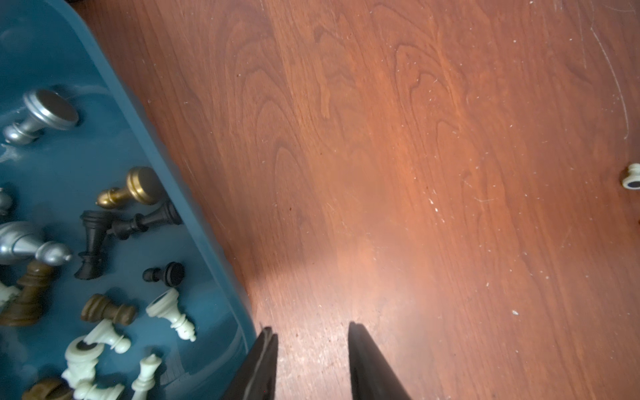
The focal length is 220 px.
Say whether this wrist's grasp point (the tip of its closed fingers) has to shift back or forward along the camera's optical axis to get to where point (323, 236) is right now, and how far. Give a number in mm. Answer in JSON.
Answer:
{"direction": "forward", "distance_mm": 90}

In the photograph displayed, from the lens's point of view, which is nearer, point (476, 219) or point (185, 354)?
point (185, 354)

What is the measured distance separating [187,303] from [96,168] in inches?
4.46

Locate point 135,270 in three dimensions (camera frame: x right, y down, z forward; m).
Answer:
(-0.130, 0.045, 0.161)

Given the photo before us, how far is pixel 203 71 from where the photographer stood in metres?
0.181

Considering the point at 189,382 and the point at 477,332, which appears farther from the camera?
the point at 477,332

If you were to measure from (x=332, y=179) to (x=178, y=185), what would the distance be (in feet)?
0.372

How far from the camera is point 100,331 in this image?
0.476 feet

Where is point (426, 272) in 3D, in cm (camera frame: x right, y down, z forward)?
(9.6, 5.6, 19.4)

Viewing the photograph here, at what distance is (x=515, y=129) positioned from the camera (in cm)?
21.4

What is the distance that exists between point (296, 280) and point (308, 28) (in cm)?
20.2

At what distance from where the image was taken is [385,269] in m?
0.189

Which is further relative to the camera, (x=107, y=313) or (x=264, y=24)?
(x=264, y=24)

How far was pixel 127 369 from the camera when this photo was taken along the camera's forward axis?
15.5cm

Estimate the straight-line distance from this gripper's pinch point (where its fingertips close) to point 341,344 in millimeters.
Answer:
104

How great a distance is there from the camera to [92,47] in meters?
0.108

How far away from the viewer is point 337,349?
0.180 metres

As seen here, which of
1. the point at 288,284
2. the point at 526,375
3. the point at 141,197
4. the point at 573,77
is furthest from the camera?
the point at 573,77

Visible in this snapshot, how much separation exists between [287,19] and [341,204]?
0.517ft

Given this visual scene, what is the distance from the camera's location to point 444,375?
0.622 ft

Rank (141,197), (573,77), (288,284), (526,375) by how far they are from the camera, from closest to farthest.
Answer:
(141,197), (288,284), (526,375), (573,77)

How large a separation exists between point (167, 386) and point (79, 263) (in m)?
0.102

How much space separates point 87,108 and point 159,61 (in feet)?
0.200

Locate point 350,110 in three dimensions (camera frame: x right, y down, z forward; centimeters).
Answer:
(3.0, -7.6, 19.5)

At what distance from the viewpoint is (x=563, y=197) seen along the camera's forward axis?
0.706ft

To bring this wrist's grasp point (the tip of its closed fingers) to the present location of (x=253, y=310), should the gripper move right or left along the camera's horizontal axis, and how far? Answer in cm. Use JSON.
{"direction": "left", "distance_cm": 4.9}

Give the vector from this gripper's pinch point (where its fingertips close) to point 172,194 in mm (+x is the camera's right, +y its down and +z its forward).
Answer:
(-70, -55, 13)
